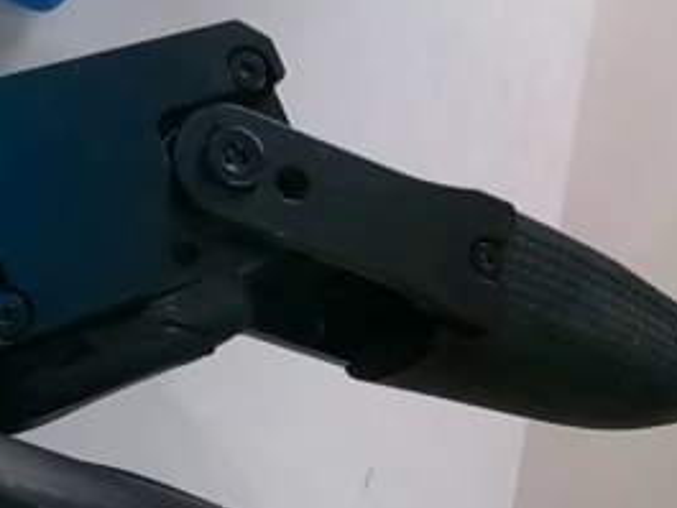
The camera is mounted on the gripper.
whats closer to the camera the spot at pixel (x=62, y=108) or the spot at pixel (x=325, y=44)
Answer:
the spot at pixel (x=62, y=108)
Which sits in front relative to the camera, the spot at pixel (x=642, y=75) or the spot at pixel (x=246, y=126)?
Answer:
the spot at pixel (x=246, y=126)
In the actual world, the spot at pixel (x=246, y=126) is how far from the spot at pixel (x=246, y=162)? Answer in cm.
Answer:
0.3 cm
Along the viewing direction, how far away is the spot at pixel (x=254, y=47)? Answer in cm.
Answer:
9.5 cm
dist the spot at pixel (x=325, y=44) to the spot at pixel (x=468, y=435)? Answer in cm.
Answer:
21.0 cm
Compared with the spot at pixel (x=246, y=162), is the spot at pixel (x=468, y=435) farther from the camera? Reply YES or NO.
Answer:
YES
